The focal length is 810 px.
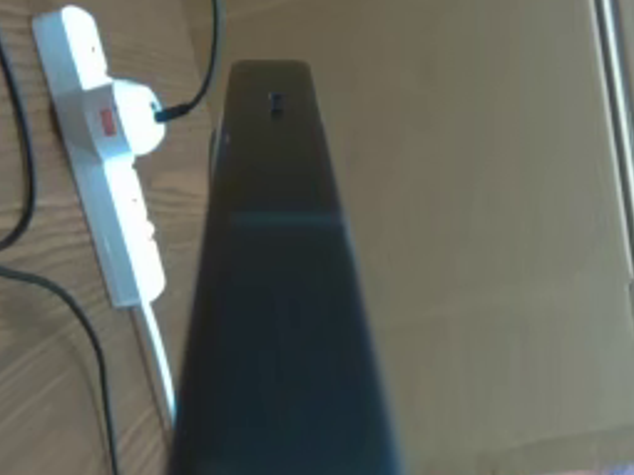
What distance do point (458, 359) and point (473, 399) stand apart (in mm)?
52

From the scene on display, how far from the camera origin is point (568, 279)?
0.92 meters

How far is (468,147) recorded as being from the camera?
3.004 feet

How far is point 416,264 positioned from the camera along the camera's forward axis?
3.086 ft

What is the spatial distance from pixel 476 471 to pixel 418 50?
0.49m

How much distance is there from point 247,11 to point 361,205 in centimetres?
25.0

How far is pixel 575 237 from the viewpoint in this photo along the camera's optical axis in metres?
0.92

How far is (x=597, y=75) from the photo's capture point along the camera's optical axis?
0.89 meters

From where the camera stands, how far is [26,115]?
0.50 meters

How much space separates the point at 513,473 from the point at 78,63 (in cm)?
70.2

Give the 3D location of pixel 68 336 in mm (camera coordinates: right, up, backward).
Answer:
(-154, -62, -491)

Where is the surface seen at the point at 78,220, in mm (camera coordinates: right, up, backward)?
(-161, 11, -541)

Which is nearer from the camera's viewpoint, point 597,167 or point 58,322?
point 58,322

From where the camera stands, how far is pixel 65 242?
517mm

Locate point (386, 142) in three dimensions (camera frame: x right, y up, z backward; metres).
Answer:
(0.076, 0.103, -0.925)

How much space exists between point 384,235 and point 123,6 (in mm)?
385

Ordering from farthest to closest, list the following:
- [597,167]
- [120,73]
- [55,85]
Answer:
[597,167], [120,73], [55,85]

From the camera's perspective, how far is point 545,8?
0.89 meters

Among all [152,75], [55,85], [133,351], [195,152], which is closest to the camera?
[55,85]

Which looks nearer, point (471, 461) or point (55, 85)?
point (55, 85)

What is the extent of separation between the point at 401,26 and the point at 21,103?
0.51m

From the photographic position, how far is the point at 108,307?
1.819 feet
